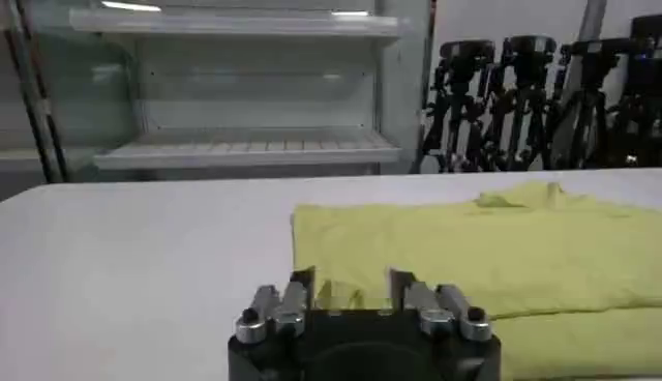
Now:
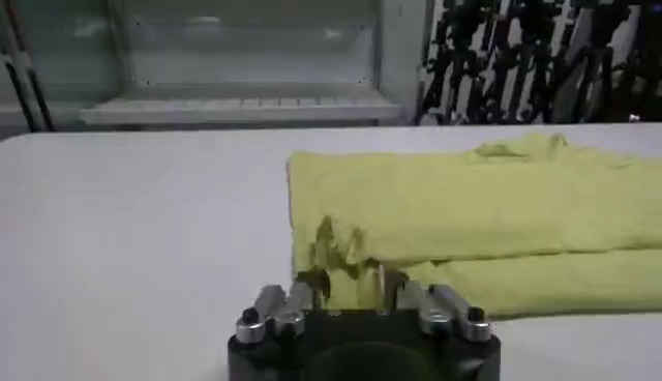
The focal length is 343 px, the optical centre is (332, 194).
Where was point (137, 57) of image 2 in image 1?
[149, 104]
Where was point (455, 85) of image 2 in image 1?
[454, 129]
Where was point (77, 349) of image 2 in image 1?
out of view
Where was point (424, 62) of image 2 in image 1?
[423, 106]
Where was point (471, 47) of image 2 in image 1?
[468, 93]
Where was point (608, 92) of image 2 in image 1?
[604, 133]
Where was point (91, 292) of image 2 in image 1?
[105, 354]
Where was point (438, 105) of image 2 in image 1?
[438, 146]
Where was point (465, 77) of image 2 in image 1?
[464, 121]
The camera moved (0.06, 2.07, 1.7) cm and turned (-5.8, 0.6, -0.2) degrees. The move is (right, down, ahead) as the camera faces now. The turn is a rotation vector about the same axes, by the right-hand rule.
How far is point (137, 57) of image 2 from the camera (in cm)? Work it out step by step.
Match in image 1: (149, 104)
Lens distortion: small
With the camera's turn undone = (149, 104) rotated by (5.8, -0.6, 0.2) degrees = (139, 64)
Disparity in y = 64 − 57 = 7 px, too small to triangulate
Depth by eye ≈ 121.0 cm
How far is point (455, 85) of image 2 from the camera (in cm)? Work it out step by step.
Match in image 1: (454, 129)
Lens distortion: small
With the camera's turn undone = (454, 129) rotated by (5.8, -0.6, 0.2) degrees = (453, 93)
Disparity in y = 93 − 85 = 8 px, too small to triangulate
Depth by eye ≈ 112.3 cm
